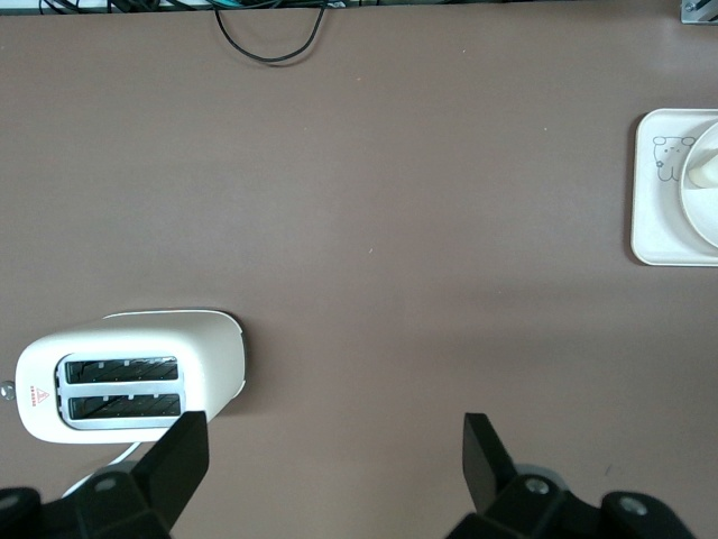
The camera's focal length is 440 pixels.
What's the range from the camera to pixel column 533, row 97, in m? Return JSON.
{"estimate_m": 0.619}
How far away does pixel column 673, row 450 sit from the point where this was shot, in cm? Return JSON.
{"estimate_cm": 63.9}
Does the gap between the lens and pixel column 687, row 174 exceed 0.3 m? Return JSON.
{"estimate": true}
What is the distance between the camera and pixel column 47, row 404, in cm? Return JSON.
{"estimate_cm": 49.4}
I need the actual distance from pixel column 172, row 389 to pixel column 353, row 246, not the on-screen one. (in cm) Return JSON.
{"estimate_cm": 30.1}
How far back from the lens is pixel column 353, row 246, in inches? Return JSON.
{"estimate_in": 24.9}
